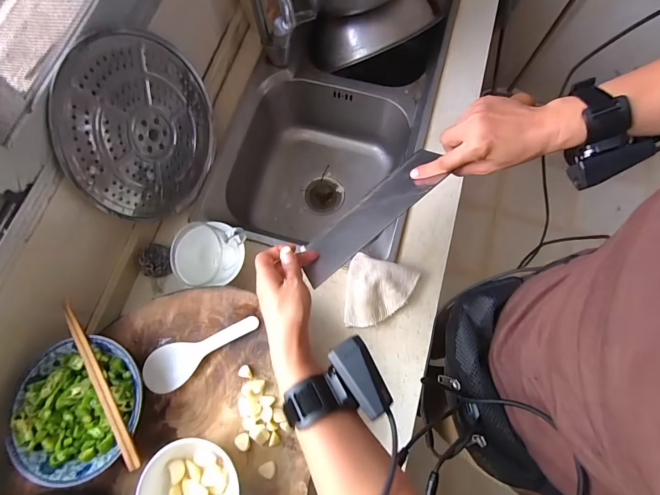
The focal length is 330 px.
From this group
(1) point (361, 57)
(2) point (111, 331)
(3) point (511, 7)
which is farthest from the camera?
(3) point (511, 7)

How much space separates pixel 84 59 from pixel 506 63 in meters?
1.440

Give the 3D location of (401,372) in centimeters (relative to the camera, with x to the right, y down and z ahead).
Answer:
(12.2, 21.4, 56.7)

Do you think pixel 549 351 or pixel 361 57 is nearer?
pixel 549 351

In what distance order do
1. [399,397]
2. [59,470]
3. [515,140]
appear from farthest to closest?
[399,397] > [59,470] > [515,140]

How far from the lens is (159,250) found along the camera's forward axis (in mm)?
602

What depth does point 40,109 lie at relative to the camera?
1.314 feet

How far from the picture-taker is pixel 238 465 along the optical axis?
0.443m

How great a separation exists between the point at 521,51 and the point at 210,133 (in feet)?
4.160

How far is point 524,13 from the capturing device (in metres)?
1.166

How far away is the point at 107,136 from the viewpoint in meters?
0.476

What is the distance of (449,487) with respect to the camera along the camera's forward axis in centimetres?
53.2

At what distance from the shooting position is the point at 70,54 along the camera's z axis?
0.416 m

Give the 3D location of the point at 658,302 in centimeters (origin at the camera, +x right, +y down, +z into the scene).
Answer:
(20.0, 3.3, 20.2)

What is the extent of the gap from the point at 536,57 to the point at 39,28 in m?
1.525

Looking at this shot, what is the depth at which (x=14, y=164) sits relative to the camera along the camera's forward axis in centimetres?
38.7

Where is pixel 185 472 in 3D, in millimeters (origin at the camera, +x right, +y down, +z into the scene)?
(-185, 287, 425)

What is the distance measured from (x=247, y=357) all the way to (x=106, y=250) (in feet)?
0.994

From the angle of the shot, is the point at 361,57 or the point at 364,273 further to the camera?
the point at 361,57

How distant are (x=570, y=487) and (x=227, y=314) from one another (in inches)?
17.79

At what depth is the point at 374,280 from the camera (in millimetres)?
587

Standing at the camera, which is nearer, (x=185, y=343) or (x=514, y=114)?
(x=514, y=114)

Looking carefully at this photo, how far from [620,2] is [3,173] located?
1616 mm
